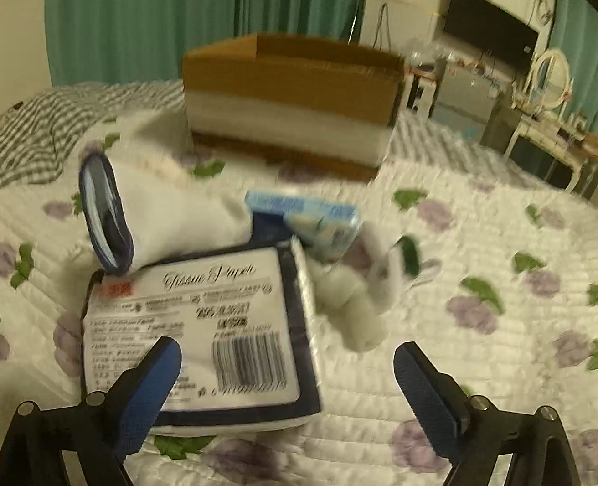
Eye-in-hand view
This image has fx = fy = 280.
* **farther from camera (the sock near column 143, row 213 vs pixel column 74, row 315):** pixel column 74, row 315
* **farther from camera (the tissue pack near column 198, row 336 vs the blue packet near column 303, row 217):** the blue packet
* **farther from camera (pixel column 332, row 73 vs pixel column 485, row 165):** pixel column 485, row 165
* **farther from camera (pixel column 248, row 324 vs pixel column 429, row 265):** pixel column 429, row 265
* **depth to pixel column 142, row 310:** 10.5 cm
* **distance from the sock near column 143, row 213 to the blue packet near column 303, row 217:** 9.2 cm
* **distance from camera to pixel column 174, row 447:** 11.1 cm
